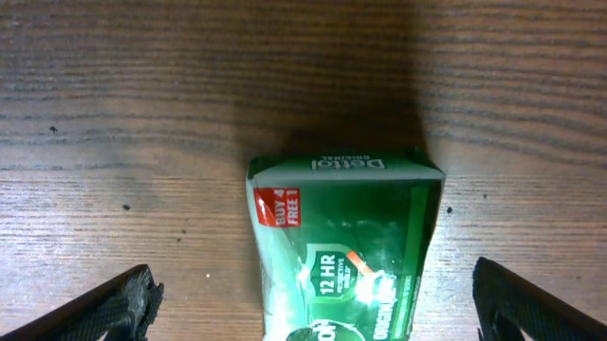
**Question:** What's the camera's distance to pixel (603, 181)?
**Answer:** Approximately 109mm.

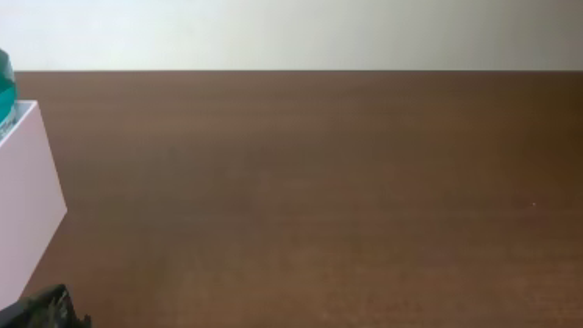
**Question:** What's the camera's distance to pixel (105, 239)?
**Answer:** Approximately 366mm.

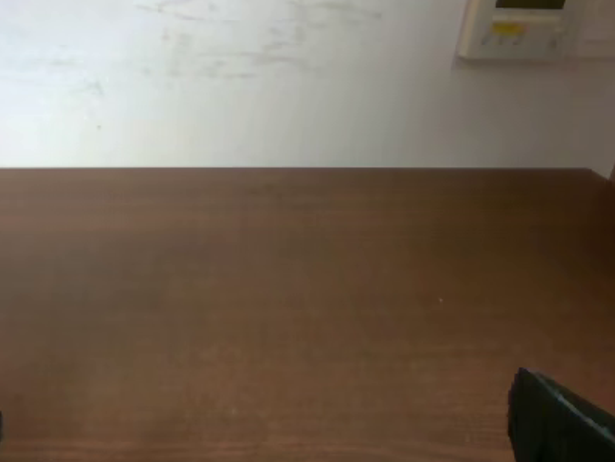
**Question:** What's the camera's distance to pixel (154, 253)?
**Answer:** Approximately 437mm.

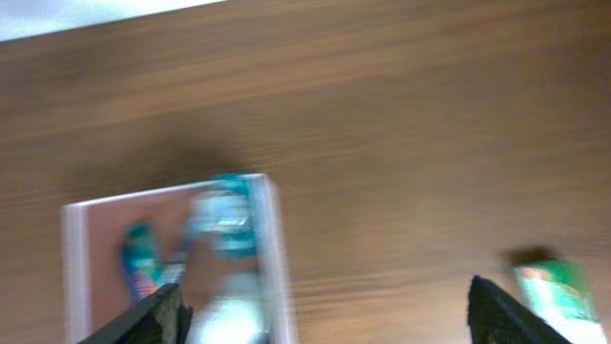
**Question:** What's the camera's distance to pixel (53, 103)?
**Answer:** Approximately 500mm.

